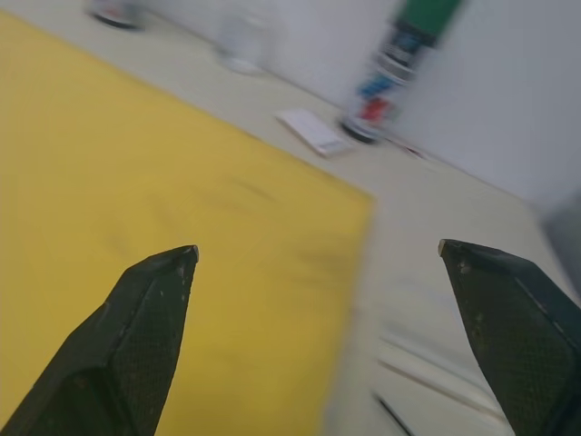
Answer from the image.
Of the two, the spot at pixel [379, 133] and the spot at pixel [318, 406], the one nearest the camera is the spot at pixel [318, 406].
Out of the spot at pixel [102, 365] and the spot at pixel [406, 157], the one further from the camera is the spot at pixel [406, 157].
From the lens, the spot at pixel [368, 233] is about 307mm away.
